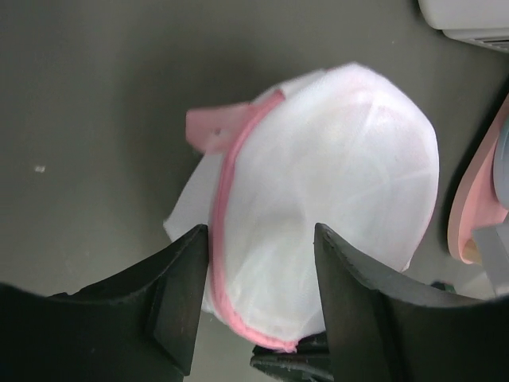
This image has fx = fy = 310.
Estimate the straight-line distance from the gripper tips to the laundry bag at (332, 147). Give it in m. 0.059 meters
